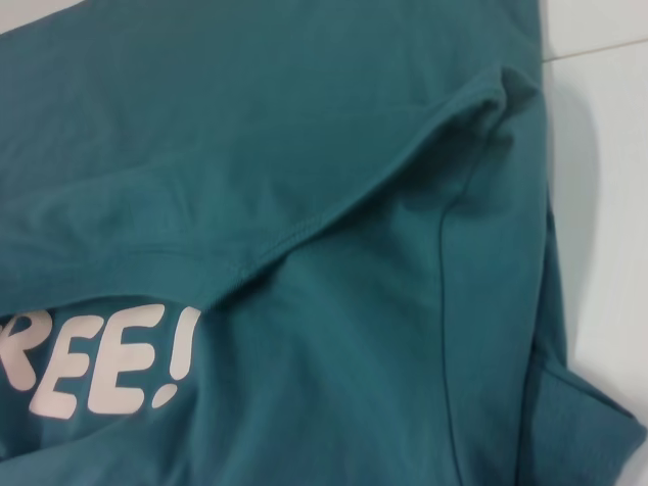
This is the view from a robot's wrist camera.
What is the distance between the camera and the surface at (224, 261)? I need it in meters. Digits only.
0.312
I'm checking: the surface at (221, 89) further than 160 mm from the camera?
Yep
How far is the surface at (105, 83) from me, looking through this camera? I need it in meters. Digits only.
0.453
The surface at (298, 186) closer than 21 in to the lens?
Yep
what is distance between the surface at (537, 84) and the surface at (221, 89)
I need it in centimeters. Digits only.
19.4
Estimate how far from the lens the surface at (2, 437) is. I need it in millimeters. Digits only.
313
